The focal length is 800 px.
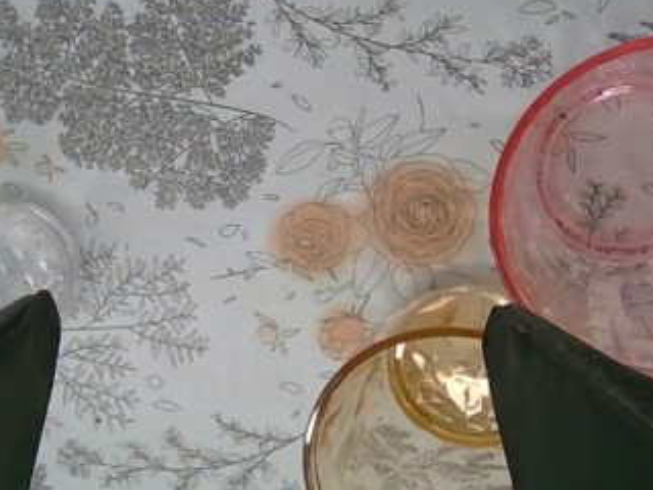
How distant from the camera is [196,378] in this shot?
32.9 centimetres

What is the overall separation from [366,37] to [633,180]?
0.340 ft

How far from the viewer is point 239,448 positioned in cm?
33.2

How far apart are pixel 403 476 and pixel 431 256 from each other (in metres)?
0.079

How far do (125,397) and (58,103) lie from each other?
0.126m

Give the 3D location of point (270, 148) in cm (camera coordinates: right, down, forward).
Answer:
(-2.1, -3.7, 30.1)

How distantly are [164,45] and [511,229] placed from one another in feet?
0.528

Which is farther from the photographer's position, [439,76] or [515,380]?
[439,76]

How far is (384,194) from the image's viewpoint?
29.5 cm

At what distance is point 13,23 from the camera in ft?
1.026

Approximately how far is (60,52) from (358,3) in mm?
121

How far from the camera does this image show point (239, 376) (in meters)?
0.325

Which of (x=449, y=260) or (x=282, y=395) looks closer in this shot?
(x=449, y=260)

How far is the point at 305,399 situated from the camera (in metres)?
0.321

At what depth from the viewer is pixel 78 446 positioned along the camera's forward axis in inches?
13.80

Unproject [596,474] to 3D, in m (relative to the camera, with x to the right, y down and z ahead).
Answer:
(0.033, 0.028, 0.102)

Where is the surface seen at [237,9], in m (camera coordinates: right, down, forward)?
(-0.033, -0.087, 0.292)

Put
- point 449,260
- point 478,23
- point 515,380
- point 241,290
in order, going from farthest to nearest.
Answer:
point 241,290, point 449,260, point 478,23, point 515,380

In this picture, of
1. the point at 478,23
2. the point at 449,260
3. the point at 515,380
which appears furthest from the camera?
the point at 449,260

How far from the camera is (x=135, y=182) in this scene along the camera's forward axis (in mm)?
316

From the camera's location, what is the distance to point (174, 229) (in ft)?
1.041

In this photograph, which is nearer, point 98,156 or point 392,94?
point 392,94
